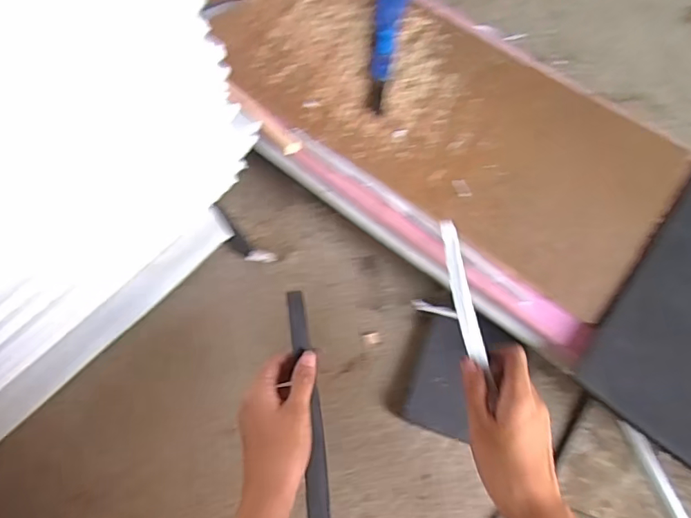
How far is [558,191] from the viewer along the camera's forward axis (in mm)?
523

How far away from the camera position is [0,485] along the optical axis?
468 millimetres

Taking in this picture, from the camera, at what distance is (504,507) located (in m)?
0.336

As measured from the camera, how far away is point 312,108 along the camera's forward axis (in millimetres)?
557

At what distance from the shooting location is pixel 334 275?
568mm

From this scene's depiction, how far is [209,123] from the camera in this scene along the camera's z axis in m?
0.508

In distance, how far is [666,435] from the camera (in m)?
0.413

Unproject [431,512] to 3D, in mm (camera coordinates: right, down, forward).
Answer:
(78, 229, 469)

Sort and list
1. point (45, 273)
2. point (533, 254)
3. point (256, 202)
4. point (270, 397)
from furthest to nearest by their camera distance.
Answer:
1. point (256, 202)
2. point (533, 254)
3. point (45, 273)
4. point (270, 397)

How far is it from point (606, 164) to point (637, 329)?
6.85 inches

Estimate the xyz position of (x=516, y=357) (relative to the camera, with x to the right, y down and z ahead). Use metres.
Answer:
(0.125, 0.072, 0.381)

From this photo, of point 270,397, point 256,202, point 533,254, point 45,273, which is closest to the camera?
point 270,397

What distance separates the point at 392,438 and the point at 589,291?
0.737 feet

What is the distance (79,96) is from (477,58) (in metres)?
0.402

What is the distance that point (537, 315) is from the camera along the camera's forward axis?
472 mm

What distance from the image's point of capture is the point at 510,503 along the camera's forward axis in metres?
0.334

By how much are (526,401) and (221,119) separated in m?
0.372

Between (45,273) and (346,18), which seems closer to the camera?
(45,273)

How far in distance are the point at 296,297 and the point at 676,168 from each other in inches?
15.60

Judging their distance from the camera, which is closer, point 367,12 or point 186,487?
point 186,487

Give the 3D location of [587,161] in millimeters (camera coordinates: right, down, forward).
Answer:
(245, -99, 534)

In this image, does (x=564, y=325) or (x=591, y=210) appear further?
(x=591, y=210)

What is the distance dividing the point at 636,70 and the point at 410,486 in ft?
2.037
